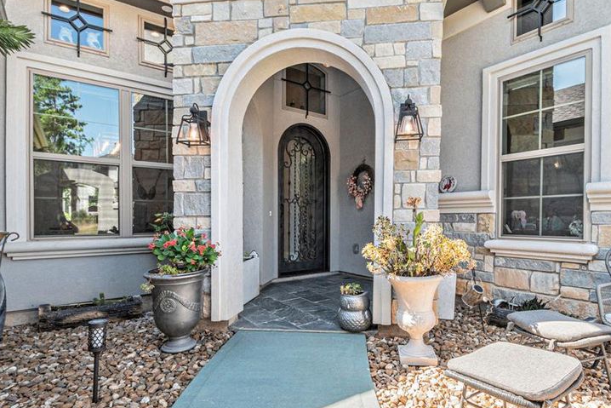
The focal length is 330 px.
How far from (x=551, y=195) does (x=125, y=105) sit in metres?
5.01

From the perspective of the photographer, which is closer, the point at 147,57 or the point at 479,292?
the point at 479,292

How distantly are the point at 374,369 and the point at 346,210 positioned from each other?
351 centimetres

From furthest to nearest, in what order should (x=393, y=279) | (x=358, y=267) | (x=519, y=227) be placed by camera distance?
1. (x=358, y=267)
2. (x=519, y=227)
3. (x=393, y=279)

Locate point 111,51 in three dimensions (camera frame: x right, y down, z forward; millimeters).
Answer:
(-2265, -1778, 4167)

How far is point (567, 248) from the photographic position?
10.1 ft

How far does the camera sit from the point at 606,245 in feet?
9.45

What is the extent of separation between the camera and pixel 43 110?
3898mm

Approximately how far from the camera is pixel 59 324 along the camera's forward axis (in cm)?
346

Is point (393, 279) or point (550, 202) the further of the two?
point (550, 202)

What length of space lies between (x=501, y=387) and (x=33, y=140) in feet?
15.6

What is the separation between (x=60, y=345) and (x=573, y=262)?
194 inches

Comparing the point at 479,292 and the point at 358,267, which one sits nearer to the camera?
the point at 479,292

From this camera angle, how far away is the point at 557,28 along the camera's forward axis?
3.29m

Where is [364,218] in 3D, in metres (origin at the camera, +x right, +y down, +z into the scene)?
(1.00, 0.25, 5.39)

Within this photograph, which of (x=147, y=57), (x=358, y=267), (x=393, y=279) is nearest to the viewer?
(x=393, y=279)

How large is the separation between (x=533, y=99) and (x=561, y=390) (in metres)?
3.25

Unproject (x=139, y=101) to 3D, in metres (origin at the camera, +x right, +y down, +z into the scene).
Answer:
(-2.04, -1.26, 4.35)

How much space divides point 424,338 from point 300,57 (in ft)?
9.60

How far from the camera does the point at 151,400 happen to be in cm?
211

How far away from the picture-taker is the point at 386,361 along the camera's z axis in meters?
2.48

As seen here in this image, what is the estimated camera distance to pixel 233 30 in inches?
129

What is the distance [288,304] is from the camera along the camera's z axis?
391 cm
